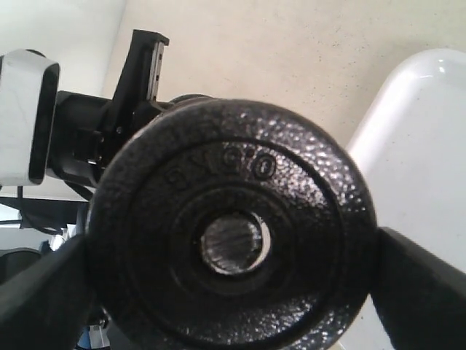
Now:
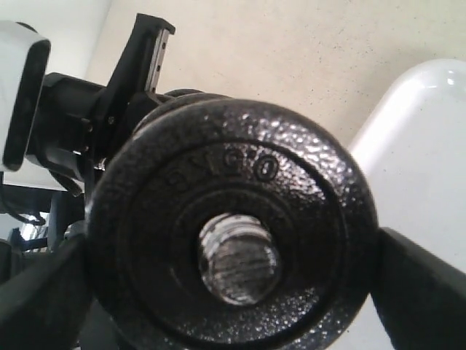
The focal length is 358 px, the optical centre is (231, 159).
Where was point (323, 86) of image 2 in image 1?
[324, 83]
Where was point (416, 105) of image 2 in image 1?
[412, 95]
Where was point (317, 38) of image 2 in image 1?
[316, 37]
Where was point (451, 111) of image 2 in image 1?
[446, 98]
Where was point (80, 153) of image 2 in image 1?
[95, 163]
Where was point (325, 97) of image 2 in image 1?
[326, 94]
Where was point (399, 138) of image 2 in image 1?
[398, 128]
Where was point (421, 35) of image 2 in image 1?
[414, 27]
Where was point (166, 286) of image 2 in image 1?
moved
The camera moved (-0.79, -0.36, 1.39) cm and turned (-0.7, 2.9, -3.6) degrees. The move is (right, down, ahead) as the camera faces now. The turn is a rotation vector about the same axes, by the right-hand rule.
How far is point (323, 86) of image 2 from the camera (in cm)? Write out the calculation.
Match in image 1: (324, 83)
Lens distortion: small
With the camera's turn undone = (324, 83) rotated by (0.7, -2.9, 3.6) degrees = (310, 85)
Shift in x = 310 - 323 = -13 px
Pixels from centre = 310 - 231 = 79 px
Depth = (focal length × move right - pixels from centre × move ahead) / shift = (358 × (-0.79) - 79 × 1.39) / (-13) = (-282.82 - 109.81) / (-13) = -392.63 / (-13) = 30.2 cm
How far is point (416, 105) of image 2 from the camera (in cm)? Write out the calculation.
Match in image 1: (412, 95)
Lens distortion: small
With the camera's turn undone = (412, 95) rotated by (0.7, -2.9, 3.6) degrees = (394, 103)
Shift in x = 394 - 416 = -22 px
Pixels from centre = 394 - 231 = 163 px
Depth = (focal length × move right - pixels from centre × move ahead) / shift = (358 × (-0.79) - 163 × 1.39) / (-22) = (-282.82 - 226.57) / (-22) = -509.39 / (-22) = 23.2 cm
